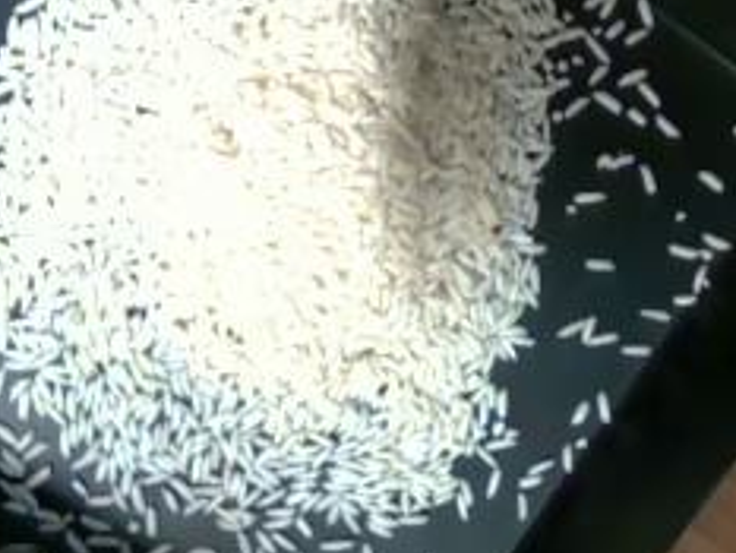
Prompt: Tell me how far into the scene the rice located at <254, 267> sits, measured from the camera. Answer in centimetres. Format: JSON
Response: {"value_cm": 21.8}

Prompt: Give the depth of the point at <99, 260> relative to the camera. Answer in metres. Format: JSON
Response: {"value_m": 0.219}

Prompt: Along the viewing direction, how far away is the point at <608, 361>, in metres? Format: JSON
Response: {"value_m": 0.220}

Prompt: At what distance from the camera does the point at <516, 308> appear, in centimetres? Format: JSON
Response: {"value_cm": 21.8}

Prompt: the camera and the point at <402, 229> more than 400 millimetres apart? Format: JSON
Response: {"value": false}

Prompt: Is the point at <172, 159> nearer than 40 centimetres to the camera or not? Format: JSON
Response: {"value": true}

